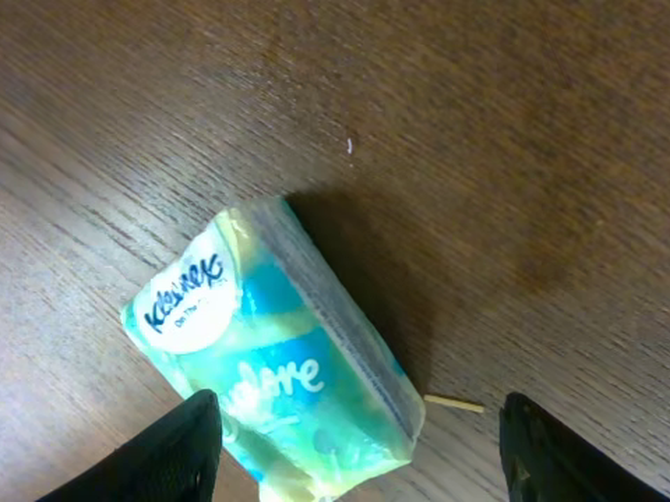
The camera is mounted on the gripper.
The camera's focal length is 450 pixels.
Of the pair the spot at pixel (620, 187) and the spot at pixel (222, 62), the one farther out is the spot at pixel (222, 62).
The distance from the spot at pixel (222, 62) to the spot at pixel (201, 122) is 19 mm.
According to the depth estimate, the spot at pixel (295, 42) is 124 mm from the camera.
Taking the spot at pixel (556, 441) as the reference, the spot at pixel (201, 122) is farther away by 71 mm.
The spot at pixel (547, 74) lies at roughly 102 mm from the camera.
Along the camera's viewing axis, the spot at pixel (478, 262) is 116 mm out.
